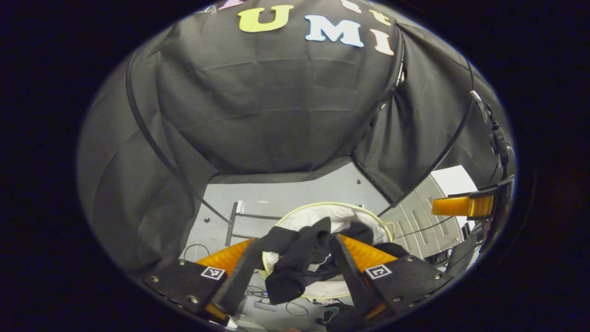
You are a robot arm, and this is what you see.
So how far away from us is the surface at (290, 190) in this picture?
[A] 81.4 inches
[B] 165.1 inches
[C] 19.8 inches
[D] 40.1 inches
[D] 40.1 inches
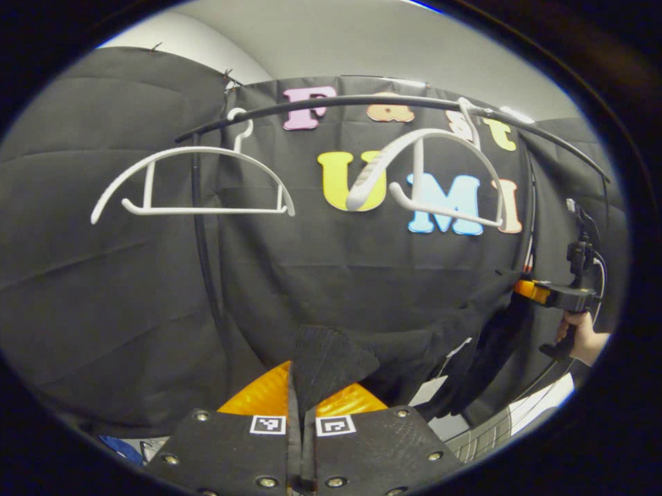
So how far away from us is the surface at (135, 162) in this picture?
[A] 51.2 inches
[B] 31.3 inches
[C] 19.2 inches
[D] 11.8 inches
[C] 19.2 inches
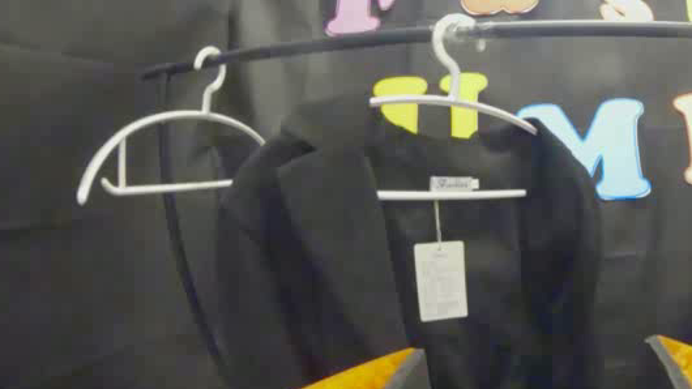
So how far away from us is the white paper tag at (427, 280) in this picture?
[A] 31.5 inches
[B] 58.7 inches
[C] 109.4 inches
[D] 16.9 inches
[D] 16.9 inches
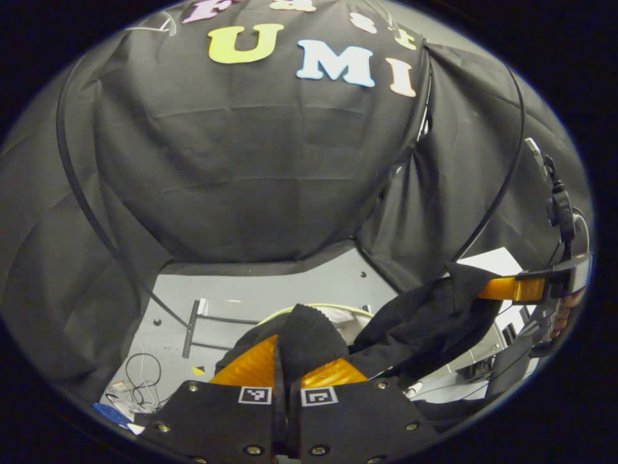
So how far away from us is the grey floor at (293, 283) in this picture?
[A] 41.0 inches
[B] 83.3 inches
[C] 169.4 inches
[A] 41.0 inches
